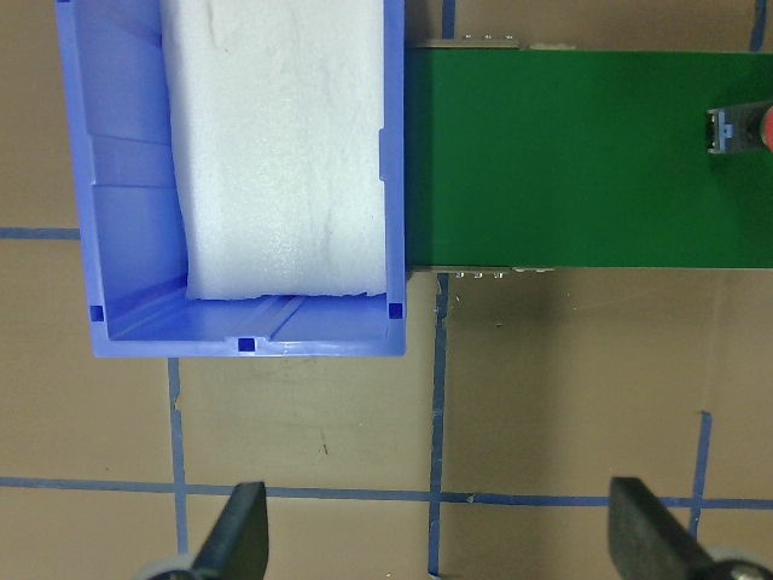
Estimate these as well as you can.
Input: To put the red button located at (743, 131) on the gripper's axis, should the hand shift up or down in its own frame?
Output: up
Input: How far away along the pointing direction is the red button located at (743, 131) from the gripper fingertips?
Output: 0.220 metres
